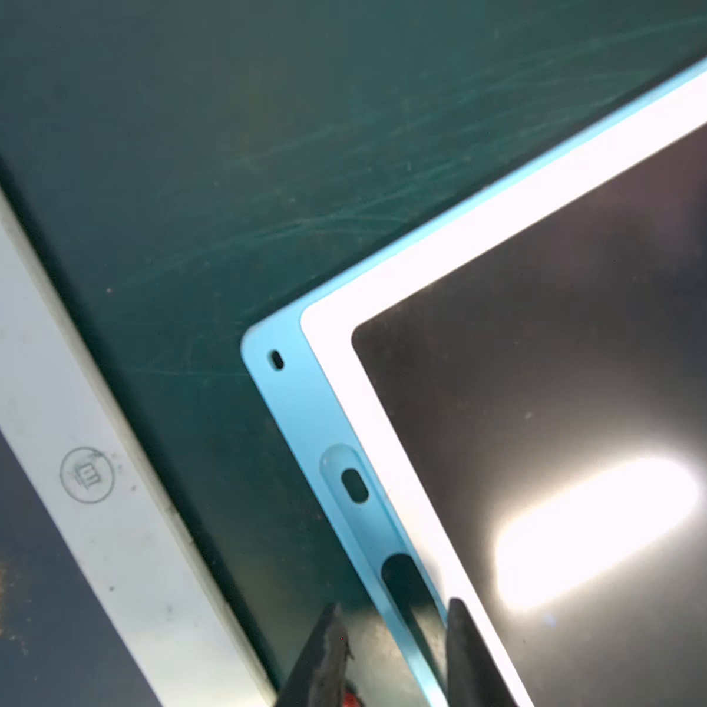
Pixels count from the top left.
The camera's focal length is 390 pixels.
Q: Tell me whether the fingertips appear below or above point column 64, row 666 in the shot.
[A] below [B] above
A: B
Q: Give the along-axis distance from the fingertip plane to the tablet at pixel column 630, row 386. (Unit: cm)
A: 2.4 cm
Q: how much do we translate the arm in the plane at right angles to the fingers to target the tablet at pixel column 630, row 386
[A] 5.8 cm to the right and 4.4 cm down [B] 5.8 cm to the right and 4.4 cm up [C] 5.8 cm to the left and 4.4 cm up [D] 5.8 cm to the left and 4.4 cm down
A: B
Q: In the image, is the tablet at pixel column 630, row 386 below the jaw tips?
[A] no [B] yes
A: A
